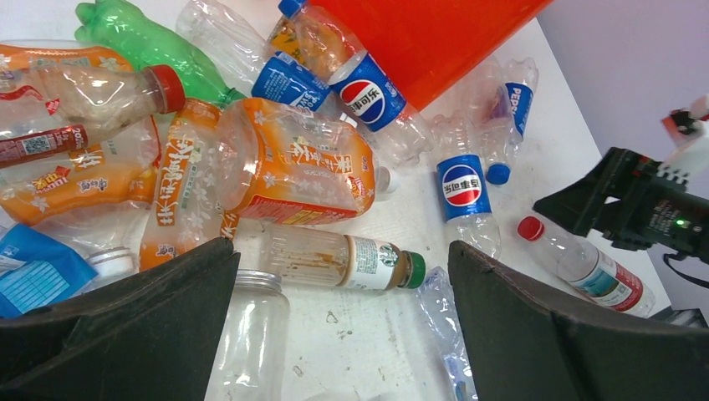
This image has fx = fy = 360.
<question>what is distance of pixel (649, 259) to the camera</question>
<answer>0.651 meters.</answer>
<question>what is distance of pixel (181, 96) to the camera</question>
<answer>0.309 meters.</answer>
<question>what is distance of pixel (235, 108) to the camera</question>
<answer>0.305 meters.</answer>
<question>what is distance of pixel (172, 182) to the camera</question>
<answer>0.307 meters.</answer>
<question>what is distance of pixel (663, 112) to the camera</question>
<answer>0.651 meters.</answer>
<question>what is distance of pixel (617, 39) to the camera</question>
<answer>0.699 meters.</answer>
<question>From this vantage point, how far off is pixel (125, 385)?</question>
<answer>0.077 meters.</answer>
<question>What is the true 3D distance from pixel (649, 259) to pixel (125, 385)?</question>
<answer>0.825 meters.</answer>
